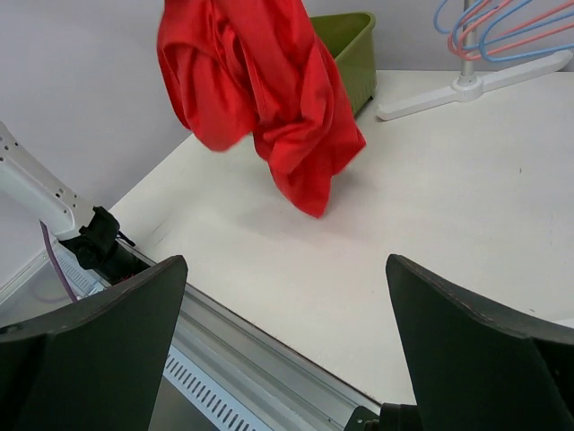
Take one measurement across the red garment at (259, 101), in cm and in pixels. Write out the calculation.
Physical size ≈ 20.8 cm
Opposite edges: (189, 128), (337, 72)
Size in pixels = √((337 − 189)² + (128 − 72)²) = 158 px
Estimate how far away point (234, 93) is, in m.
0.428
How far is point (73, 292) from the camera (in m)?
0.706
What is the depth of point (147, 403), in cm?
11.1
